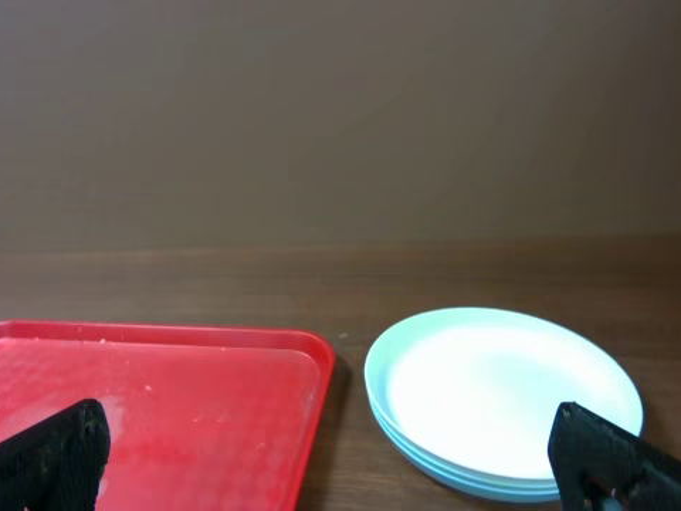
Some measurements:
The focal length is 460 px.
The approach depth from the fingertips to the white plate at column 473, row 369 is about 23 centimetres.
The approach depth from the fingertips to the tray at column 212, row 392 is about 23 centimetres.
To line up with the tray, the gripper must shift left.
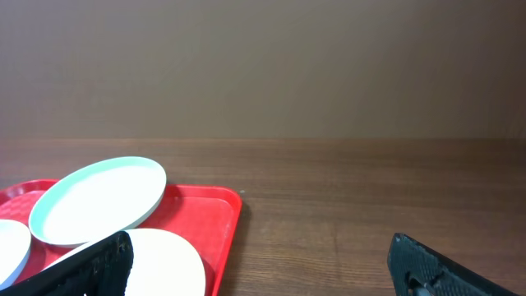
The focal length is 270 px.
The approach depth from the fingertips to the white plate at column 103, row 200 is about 27 centimetres.
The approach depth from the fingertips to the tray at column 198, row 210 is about 25 centimetres.
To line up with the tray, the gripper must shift left.
